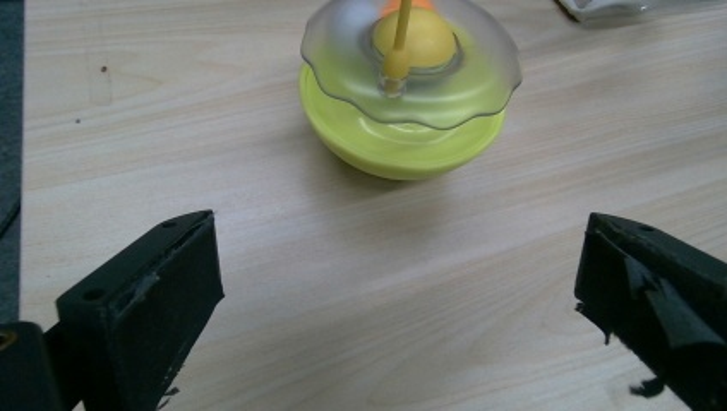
The yellow-green round toy at (x=405, y=95) has a depth from the camera of 5.2 inches.
The surface at (x=619, y=185) has a depth from the camera of 7.8 inches.
Measured from the camera, the surface at (x=156, y=367) is 2.7 inches away.
